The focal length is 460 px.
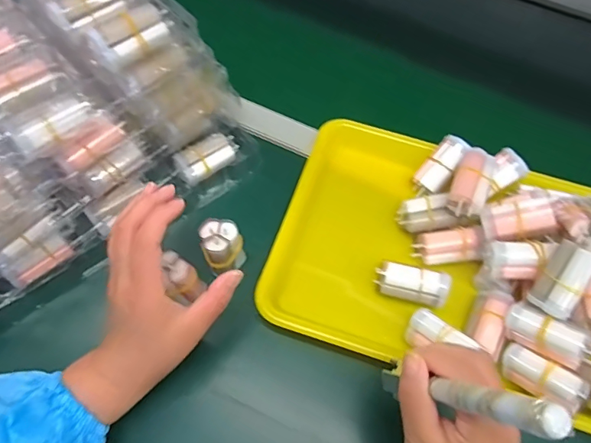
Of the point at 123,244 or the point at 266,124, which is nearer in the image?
the point at 123,244

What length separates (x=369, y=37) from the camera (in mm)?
1656

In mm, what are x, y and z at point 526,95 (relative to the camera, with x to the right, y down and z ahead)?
(728, -397, 1450)

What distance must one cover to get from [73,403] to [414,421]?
9.73 inches

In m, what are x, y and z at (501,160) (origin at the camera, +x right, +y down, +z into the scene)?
(0.216, -0.063, 0.480)

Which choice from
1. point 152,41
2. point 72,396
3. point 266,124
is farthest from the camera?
point 266,124

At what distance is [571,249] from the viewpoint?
15.07 inches

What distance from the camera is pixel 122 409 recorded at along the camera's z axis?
36.5cm

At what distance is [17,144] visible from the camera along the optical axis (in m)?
0.364

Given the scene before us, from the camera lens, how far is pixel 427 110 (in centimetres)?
165.1

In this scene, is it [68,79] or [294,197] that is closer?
[68,79]

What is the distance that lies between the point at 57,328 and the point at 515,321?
44.1 cm

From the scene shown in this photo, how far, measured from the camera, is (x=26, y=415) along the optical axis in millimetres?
324

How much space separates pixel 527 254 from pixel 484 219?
2.05 inches

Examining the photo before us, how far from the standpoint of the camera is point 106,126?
16.50 inches

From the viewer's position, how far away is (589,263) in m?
0.376

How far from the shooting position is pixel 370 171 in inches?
20.31

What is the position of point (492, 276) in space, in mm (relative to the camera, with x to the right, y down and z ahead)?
(183, 51, 426)

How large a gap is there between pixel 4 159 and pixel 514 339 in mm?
455

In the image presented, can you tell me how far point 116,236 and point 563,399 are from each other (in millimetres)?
380

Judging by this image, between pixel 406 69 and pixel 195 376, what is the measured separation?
1453mm

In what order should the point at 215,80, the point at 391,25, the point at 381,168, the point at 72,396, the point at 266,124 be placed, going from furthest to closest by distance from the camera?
the point at 391,25
the point at 266,124
the point at 381,168
the point at 215,80
the point at 72,396

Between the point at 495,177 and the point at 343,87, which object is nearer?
the point at 495,177
